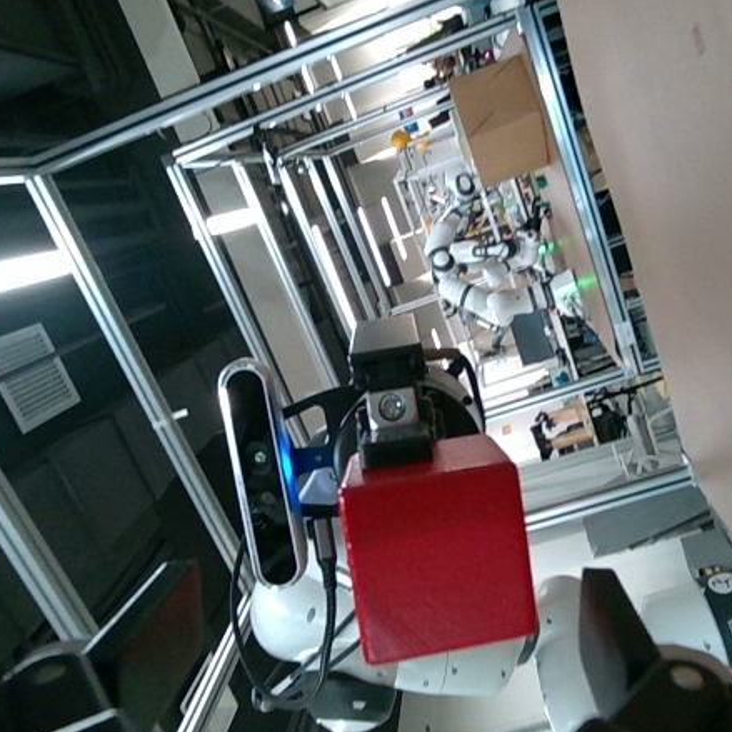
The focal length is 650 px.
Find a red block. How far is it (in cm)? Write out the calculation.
Position in the image: (436, 529)
Endpoints: (424, 463), (453, 649)
Apparent span = √((453 - 424)² + (649 - 463)²) = 188 px
Actual span ≈ 8.0 cm
Depth = focal length × actual span / apparent span = 650 × 8.0 / 188 = 27.7 cm
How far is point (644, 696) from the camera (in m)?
0.100
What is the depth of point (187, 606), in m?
0.142
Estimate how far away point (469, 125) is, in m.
2.095
